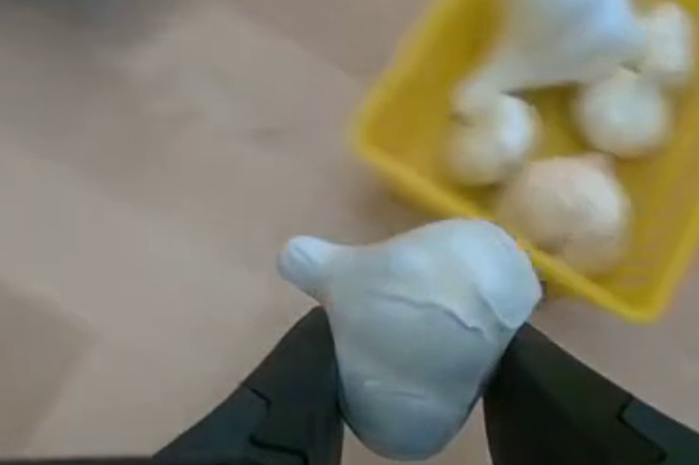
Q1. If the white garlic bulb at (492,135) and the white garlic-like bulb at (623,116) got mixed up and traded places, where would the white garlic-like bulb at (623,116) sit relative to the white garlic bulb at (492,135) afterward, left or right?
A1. left

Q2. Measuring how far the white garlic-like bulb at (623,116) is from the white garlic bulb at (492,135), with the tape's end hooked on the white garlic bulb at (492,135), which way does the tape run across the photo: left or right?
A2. right

